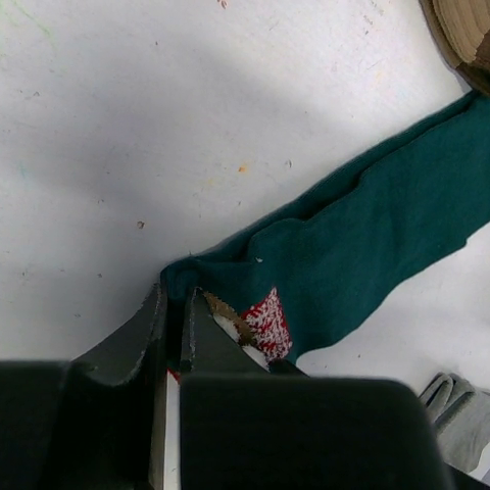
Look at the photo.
In a nearest-first ordering of the dark teal fabric sock at pixel (305, 275) and the grey sock at pixel (446, 397) by distance from the camera, would placing the grey sock at pixel (446, 397) first be correct or wrong? Answer in JSON.
=> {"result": "wrong"}
Which way in the image should the grey sock at pixel (446, 397) be dragged so it ends up nearer the dark teal fabric sock at pixel (305, 275), right or left? Answer in JSON.
=> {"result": "left"}
If we want the dark teal fabric sock at pixel (305, 275) and the grey sock at pixel (446, 397) less likely to touch, which way should the grey sock at pixel (446, 397) be nudged sideways in the picture, right or left? Answer in JSON.
=> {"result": "right"}
Would it be incorrect to say the grey sock at pixel (446, 397) sits farther from the lens than the dark teal fabric sock at pixel (305, 275)? Answer in JSON.
=> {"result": "no"}
